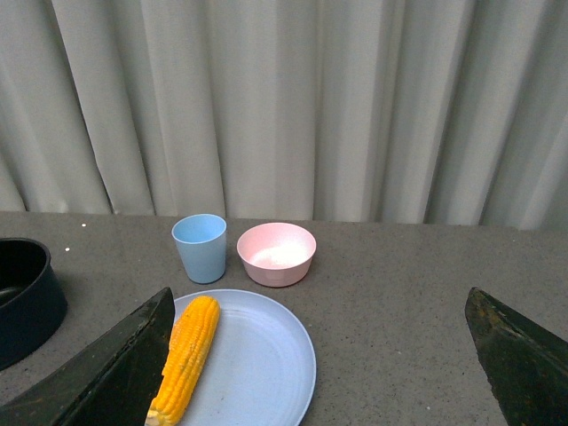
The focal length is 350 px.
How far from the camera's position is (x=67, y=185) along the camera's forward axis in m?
0.68

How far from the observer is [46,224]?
0.68 meters

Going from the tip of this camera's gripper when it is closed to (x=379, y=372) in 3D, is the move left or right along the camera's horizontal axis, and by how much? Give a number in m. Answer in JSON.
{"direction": "right", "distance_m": 0.099}

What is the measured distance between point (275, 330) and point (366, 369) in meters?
0.12

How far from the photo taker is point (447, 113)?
0.59 metres

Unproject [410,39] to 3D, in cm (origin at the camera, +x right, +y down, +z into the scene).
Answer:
(19.7, -27.9, 54.9)

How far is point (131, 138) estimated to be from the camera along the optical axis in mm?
625

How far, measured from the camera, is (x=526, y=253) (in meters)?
0.59

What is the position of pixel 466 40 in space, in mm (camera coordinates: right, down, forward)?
(278, -271, 535)

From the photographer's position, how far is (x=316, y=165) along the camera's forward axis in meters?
0.66

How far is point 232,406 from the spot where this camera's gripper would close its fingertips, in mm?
315

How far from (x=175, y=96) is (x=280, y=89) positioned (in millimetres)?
170

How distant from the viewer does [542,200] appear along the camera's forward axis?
2.055 feet

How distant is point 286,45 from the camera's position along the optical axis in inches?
20.84

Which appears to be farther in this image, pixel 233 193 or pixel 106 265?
pixel 233 193

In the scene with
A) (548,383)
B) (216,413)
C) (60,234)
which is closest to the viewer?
(548,383)

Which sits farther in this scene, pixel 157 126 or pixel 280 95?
pixel 157 126

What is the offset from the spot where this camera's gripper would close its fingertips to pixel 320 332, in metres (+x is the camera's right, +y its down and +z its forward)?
(0.038, 0.124, 0.348)

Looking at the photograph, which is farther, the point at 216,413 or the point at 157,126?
the point at 157,126

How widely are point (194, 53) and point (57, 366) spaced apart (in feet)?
1.53

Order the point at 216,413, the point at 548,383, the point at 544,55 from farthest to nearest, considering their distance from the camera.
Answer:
the point at 544,55
the point at 216,413
the point at 548,383

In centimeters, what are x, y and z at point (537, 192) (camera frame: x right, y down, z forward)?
(44.7, -4.5, 61.9)

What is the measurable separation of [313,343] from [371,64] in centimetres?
41.8

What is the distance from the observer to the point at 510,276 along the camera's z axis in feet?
1.77

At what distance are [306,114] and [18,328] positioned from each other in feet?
1.62

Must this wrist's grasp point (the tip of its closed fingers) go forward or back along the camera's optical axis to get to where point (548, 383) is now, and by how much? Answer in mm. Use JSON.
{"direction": "back", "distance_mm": 28}

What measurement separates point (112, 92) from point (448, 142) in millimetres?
583
